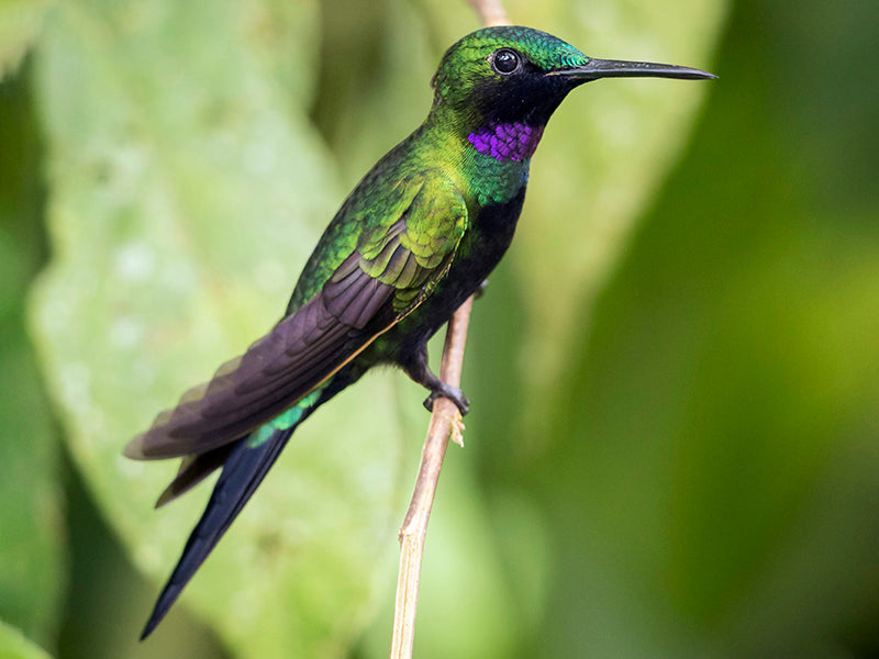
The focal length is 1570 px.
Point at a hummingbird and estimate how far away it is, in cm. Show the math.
Location: (379, 272)
Edges: (142, 637), (568, 44)
Span in pixels = sqrt((568 - 142)^2 + (637 - 44)^2) = 730 px
Actual span: about 11.3 cm
Distance = focal length * actual span / span in pixels = 1570 * 11.3 / 730 = 24.3 cm
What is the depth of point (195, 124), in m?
0.28
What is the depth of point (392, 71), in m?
0.32
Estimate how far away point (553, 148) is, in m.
0.29
